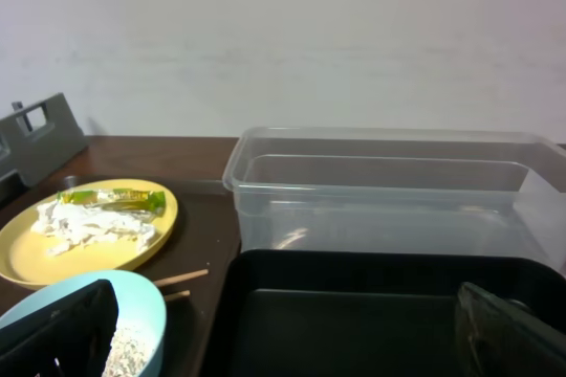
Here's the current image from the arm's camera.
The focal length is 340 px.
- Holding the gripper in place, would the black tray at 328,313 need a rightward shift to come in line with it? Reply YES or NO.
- NO
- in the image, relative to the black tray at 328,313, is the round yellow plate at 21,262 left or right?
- Left
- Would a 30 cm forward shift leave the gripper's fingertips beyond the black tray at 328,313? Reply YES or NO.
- YES
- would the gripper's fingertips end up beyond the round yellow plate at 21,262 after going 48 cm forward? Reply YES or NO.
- YES
